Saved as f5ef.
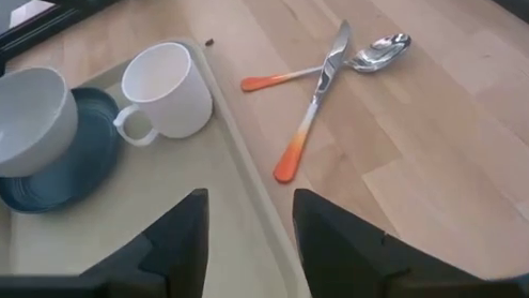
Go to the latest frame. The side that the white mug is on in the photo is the left.
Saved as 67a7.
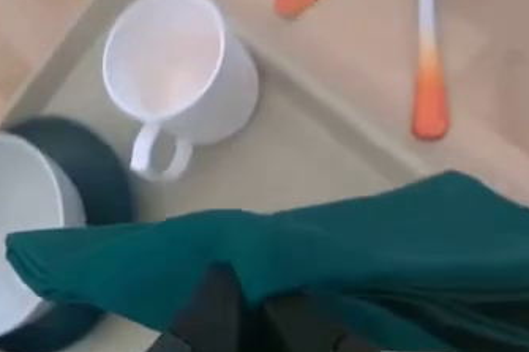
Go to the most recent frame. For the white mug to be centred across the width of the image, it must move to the right.
